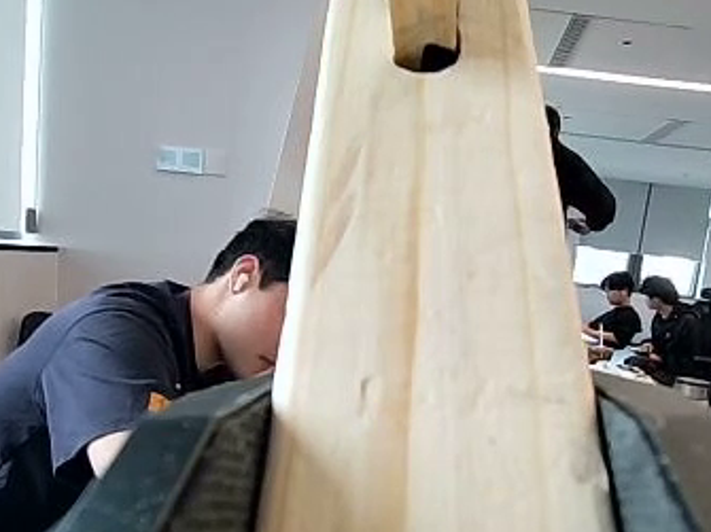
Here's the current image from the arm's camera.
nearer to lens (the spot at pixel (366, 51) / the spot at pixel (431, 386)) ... spot at pixel (431, 386)
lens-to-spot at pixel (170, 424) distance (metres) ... 0.071
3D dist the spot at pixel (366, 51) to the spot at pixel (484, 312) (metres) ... 0.052
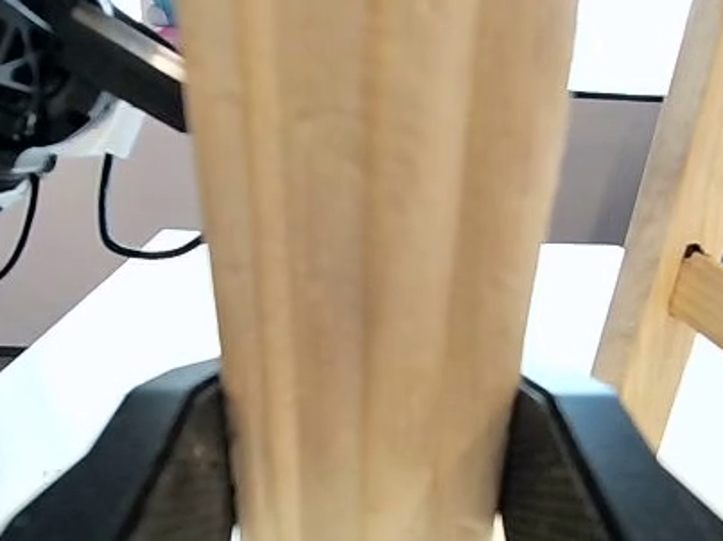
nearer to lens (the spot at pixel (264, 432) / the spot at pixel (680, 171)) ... spot at pixel (264, 432)
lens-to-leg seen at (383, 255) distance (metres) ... 0.069
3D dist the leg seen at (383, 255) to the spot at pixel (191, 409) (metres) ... 0.033
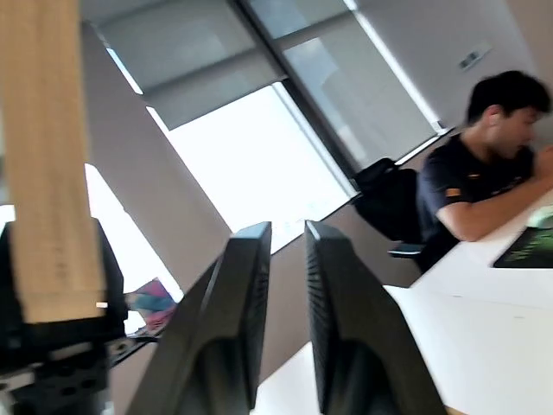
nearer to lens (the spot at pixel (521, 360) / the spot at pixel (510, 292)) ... spot at pixel (521, 360)
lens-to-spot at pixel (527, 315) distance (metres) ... 0.421
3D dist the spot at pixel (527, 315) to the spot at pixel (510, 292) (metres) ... 0.080
